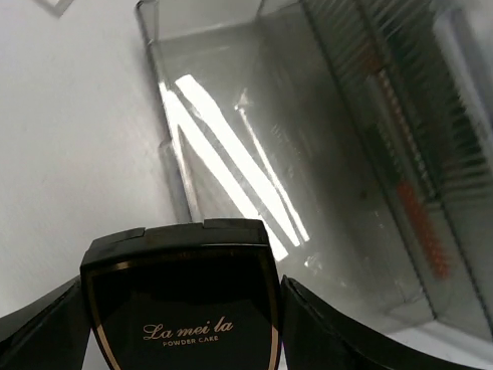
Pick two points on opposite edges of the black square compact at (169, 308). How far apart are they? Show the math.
True size ≈ 6.5 cm
Endpoints: (91, 318), (279, 296)
Size in the image = √((279 − 91)² + (318 − 296)²) = 189 px
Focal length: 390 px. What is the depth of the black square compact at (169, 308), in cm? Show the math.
Distance from the camera = focal length × true size ÷ size in the image = 390 × 6.5 ÷ 189 = 13.4 cm
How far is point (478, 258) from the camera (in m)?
0.183
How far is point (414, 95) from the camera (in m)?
0.177
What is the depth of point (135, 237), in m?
0.140
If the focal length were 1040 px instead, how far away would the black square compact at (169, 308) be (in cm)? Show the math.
Distance from the camera = focal length × true size ÷ size in the image = 1040 × 6.5 ÷ 189 = 35.8 cm
